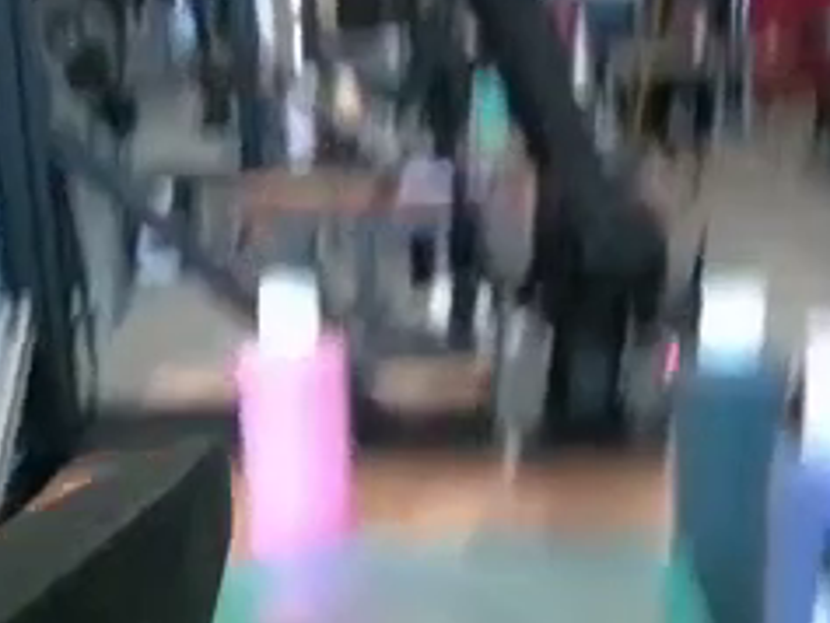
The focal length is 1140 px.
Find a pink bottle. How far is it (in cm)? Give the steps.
Position in the image: (295, 446)
Edge pixels: (238, 416), (346, 411)
Apparent size = √((346 − 238)² + (416 − 411)²) = 108 px
Physical size ≈ 4.9 cm
Distance from the camera = focal length × physical size / apparent size = 1140 × 4.9 / 108 = 51.7 cm
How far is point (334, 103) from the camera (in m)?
2.317
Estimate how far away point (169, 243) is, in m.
0.730
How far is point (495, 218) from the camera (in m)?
2.023
